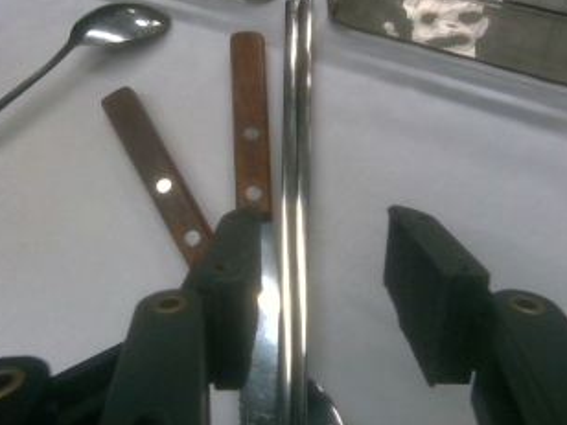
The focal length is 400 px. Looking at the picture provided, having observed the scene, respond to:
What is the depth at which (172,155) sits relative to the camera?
17.5 centimetres

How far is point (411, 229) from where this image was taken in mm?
82

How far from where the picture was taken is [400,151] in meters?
0.162

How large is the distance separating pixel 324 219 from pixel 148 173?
73mm

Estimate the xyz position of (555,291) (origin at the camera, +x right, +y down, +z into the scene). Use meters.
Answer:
(0.091, 0.027, 0.133)

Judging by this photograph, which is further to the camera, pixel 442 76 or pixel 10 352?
pixel 442 76

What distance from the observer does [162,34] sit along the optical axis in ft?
0.687

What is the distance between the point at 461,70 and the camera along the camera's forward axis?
17.6cm

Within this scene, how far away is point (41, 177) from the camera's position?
179 mm

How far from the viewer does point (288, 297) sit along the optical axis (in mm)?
131

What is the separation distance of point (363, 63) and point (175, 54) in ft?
0.308

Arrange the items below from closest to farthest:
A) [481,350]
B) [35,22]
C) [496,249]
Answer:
[481,350] → [496,249] → [35,22]

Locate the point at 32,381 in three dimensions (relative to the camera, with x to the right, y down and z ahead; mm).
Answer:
(-35, 24, 57)

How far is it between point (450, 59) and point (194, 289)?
163 millimetres

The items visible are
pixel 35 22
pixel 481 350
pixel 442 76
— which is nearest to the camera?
pixel 481 350

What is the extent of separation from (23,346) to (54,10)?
0.189m

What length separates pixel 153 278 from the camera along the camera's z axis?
152mm

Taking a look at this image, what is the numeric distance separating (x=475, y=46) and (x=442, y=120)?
35 millimetres

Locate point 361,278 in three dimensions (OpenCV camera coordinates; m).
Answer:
(0.028, 0.024, 0.142)

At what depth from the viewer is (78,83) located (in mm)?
202

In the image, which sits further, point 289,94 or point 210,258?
point 289,94

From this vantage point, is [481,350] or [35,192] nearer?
[481,350]

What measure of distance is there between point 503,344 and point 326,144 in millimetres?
120
